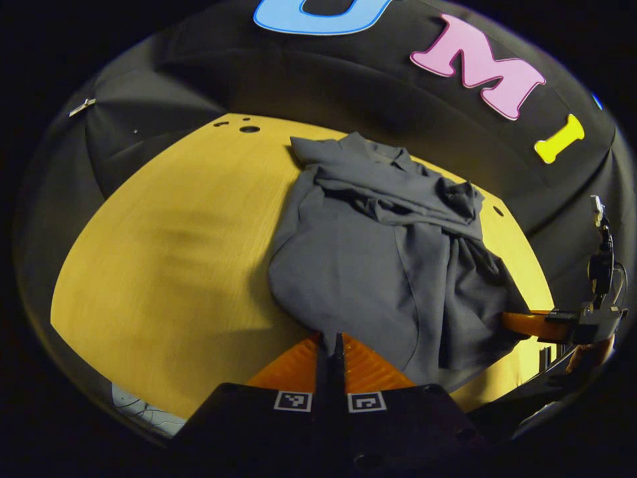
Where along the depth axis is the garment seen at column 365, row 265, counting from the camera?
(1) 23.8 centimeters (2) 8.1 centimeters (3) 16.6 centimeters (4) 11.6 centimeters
1
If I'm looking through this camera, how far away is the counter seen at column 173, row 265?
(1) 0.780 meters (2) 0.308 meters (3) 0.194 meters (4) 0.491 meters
3
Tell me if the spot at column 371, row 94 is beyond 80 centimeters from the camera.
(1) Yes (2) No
2
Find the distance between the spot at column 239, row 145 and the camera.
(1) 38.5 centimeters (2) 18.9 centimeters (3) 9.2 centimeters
1
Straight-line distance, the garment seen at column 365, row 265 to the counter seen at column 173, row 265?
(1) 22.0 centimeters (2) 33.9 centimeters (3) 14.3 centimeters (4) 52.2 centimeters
1
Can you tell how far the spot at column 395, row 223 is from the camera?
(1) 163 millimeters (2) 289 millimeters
2
